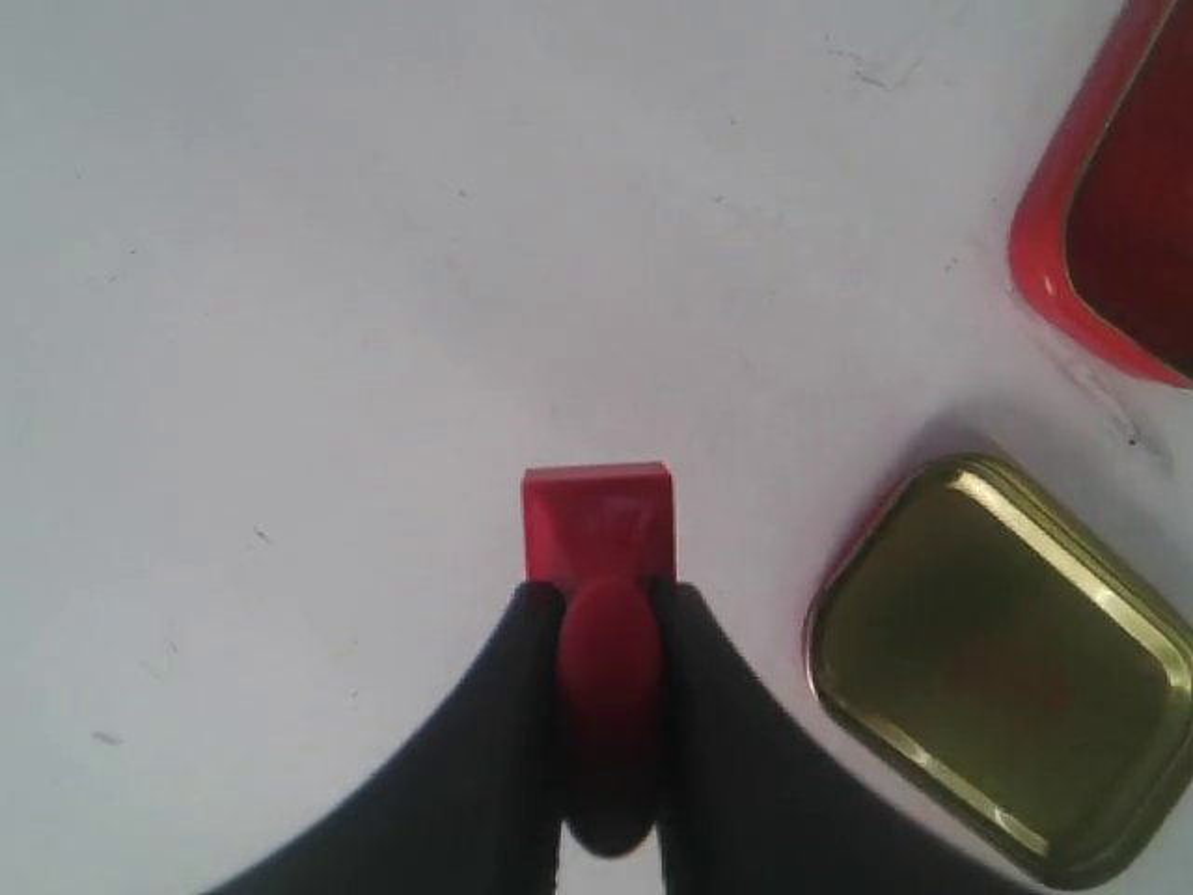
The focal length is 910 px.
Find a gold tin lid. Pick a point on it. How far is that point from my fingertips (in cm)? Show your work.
Where the fingertips would meet: at (606, 650), depth ≈ 12.0 cm
Gold tin lid: at (992, 651), depth ≈ 26.8 cm
Forward = object depth − fingertip depth = 26.8 − 12.0 = 14.8 cm
Right of the fingertips ≈ 11.4 cm
Down from the fingertips ≈ 3.9 cm
Total distance = √(forward² + right² + down²) = √(14.8² + 11.4² + 3.9²) = 19.1 cm
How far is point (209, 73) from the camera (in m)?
0.22
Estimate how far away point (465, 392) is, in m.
0.23
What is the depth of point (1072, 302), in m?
0.24
